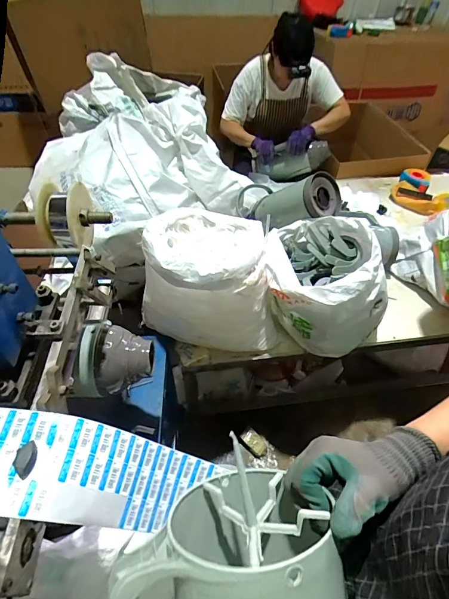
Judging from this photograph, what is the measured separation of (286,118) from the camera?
2005 millimetres

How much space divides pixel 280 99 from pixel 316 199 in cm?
90.1

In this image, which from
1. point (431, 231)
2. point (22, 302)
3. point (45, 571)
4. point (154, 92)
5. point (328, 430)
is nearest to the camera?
point (22, 302)

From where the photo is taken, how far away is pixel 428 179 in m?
1.819

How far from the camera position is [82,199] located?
68.2 centimetres

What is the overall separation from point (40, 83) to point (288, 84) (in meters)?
1.495

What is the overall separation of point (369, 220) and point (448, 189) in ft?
2.719

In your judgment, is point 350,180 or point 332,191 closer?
point 332,191

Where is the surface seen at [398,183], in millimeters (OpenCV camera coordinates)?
(923, -616, 1823)

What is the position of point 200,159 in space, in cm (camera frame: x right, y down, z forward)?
(-8.6, -50.6, 124.8)

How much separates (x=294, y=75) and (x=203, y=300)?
1.294 meters

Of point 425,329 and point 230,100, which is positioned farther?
point 230,100

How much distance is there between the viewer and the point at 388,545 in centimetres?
29.2

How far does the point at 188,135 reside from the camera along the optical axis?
1.232m

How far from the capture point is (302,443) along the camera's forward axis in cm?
159.4

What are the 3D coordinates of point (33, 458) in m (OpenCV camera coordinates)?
(-0.218, 0.182, 0.394)

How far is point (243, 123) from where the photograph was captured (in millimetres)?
1890

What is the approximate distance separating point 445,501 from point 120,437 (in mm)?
368

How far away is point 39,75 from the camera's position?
2.018 meters

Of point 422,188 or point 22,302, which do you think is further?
point 422,188

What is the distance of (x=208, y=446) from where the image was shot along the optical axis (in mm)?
1551

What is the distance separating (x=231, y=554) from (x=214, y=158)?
1.167 metres

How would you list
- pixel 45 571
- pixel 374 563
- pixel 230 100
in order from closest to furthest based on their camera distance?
pixel 374 563 < pixel 45 571 < pixel 230 100
